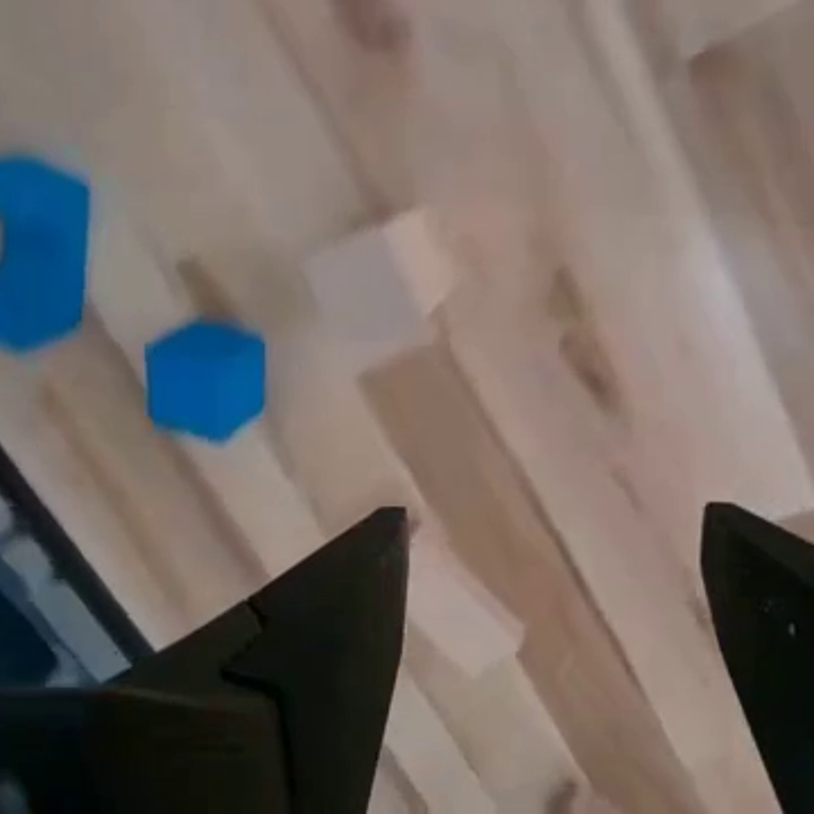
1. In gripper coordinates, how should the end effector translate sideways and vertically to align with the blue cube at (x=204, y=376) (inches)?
4.3 in to the left / 0.8 in down
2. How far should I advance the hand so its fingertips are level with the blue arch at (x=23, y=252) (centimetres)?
17.2 cm
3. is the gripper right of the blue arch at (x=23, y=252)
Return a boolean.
True
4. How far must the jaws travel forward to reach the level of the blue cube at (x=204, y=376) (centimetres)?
13.9 cm
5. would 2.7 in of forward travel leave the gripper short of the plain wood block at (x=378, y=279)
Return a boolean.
True
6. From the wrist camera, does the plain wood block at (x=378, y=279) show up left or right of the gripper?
Left
